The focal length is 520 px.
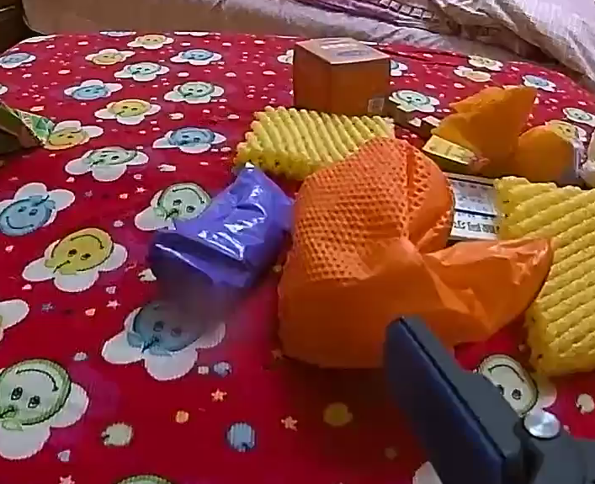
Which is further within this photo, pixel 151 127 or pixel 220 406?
pixel 151 127

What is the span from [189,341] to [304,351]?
0.132 ft

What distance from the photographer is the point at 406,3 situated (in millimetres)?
983

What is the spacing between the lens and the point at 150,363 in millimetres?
162

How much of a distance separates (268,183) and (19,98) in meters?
0.209

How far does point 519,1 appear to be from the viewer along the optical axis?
852mm

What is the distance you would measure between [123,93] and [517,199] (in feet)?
0.860

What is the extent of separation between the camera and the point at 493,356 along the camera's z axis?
0.179 meters

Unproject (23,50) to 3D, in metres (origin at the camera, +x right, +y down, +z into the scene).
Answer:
(-0.242, -0.170, 0.392)

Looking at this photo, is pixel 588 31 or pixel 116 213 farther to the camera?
pixel 588 31

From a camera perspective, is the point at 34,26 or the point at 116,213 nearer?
the point at 116,213

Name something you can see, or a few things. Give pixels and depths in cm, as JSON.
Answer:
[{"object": "red smiley-face cloth", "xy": [100, 456], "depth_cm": 13.3}]

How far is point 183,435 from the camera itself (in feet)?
0.471

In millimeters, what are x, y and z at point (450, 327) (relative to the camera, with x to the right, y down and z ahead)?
(43, 24, 139)

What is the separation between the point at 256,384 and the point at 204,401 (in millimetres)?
18

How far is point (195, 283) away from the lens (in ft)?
0.575

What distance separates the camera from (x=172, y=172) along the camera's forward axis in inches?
9.95

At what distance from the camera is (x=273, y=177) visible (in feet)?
0.839
